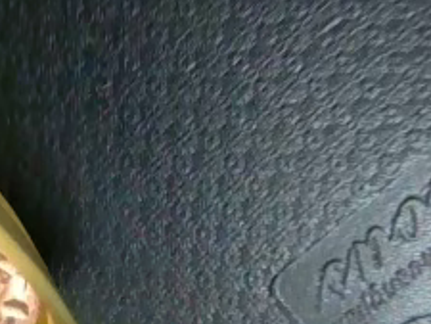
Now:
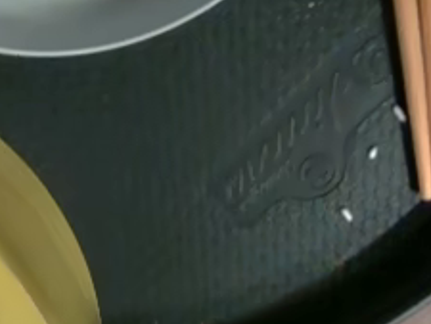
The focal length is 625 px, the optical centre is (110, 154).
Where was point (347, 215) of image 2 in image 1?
out of view
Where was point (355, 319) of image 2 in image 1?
out of view
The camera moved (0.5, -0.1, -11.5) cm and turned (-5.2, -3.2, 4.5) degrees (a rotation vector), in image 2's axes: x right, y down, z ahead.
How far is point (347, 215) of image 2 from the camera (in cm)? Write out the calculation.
Same point in image 1: out of view, so can't triangulate
Estimated depth: about 23.8 cm
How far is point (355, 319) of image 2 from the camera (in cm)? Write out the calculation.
Same point in image 1: out of view, so can't triangulate
Estimated depth: about 24.2 cm
